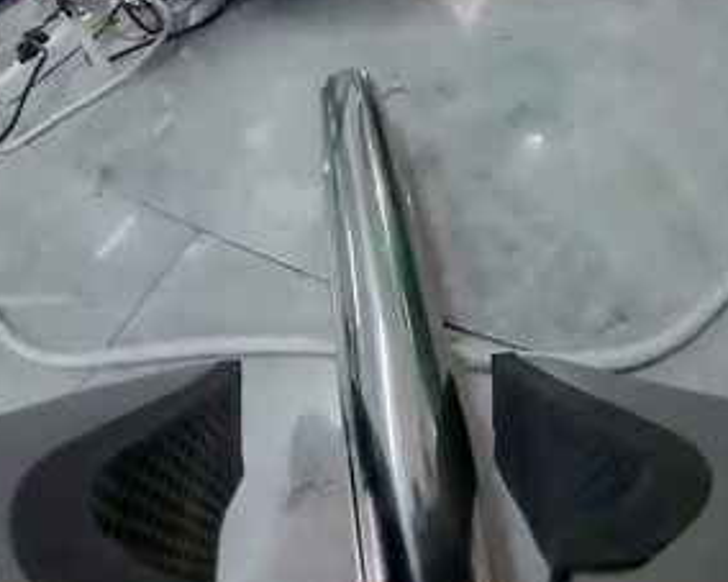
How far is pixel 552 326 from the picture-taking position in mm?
132

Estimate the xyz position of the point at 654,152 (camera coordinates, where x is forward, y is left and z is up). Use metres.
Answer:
(0.151, -0.140, 0.058)

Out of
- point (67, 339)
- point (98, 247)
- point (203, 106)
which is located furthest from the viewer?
point (203, 106)

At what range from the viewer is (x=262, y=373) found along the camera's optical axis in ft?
0.48

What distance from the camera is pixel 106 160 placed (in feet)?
0.80

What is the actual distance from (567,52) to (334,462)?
253mm

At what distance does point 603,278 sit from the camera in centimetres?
13.4

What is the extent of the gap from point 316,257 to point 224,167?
0.09 m

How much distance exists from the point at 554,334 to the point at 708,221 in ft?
0.29

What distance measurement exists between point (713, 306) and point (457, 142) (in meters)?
0.13

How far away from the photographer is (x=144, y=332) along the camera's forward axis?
0.17m

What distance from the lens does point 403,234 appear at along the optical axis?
134 millimetres

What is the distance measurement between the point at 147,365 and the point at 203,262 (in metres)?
0.05

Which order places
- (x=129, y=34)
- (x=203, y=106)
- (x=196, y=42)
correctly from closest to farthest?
(x=203, y=106) < (x=196, y=42) < (x=129, y=34)

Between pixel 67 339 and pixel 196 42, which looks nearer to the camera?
pixel 67 339

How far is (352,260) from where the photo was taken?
0.428 ft

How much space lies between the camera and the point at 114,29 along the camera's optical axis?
39.6 centimetres

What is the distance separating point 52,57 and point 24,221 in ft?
1.27

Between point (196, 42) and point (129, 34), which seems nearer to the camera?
point (196, 42)

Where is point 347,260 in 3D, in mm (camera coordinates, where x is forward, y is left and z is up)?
(131, 6, 10)

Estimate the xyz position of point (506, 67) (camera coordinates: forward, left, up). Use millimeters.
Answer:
(200, -89, 131)

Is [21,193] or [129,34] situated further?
[129,34]

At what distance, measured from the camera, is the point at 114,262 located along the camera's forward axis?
191mm
